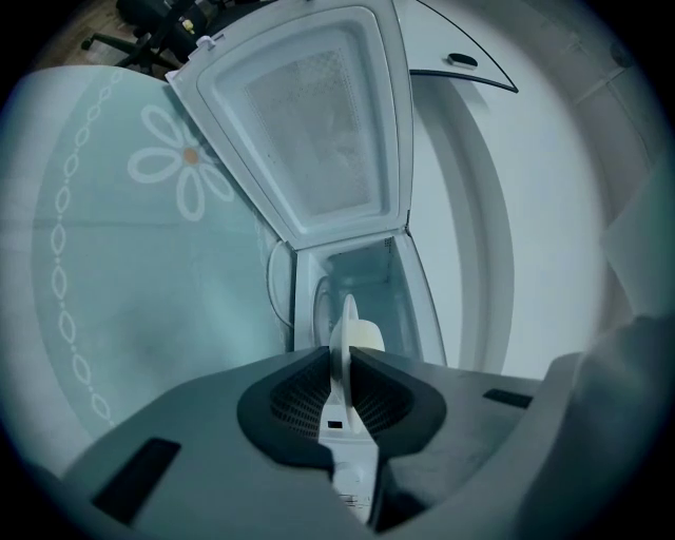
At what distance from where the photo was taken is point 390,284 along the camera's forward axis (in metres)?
0.498

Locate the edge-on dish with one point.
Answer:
(343, 352)

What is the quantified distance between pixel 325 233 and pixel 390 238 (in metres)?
0.132

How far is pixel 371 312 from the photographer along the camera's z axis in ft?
1.618

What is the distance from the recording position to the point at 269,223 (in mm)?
273

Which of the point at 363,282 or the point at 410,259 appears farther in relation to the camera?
the point at 363,282

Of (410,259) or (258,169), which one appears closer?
(258,169)

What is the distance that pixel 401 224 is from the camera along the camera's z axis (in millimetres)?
282

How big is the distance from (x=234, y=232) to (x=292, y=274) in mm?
157

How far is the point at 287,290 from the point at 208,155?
26.2cm

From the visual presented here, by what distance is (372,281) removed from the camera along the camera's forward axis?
1.689ft

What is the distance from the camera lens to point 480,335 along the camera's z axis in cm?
61.4

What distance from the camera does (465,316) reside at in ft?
2.035

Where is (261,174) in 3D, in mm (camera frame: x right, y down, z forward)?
(-111, -139, 198)

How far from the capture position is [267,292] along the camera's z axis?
25.5 centimetres

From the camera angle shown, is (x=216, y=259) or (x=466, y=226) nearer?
(x=216, y=259)

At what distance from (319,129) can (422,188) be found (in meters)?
0.610

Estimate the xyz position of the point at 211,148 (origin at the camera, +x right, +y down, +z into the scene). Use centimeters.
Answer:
(-17.5, -17.0, 15.4)
